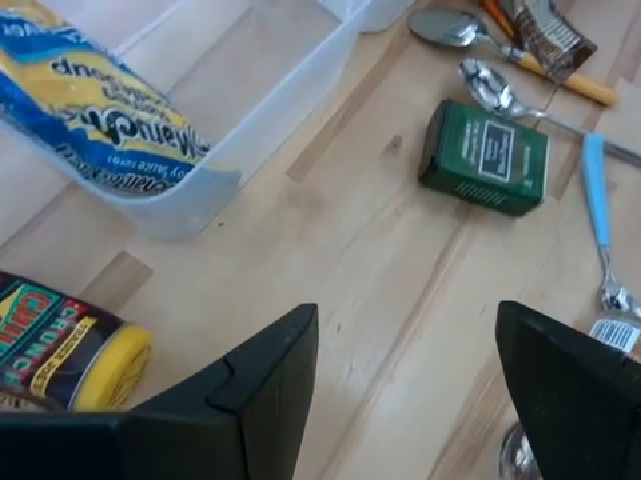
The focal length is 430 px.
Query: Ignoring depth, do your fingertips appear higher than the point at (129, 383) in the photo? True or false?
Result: True
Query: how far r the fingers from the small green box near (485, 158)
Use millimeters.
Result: 206 mm
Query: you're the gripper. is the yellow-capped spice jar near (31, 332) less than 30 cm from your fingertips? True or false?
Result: True
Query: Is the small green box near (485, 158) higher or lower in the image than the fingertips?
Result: Higher
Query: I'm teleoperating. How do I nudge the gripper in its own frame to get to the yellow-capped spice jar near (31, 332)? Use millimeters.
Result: Left: 160 mm; down: 46 mm; forward: 68 mm
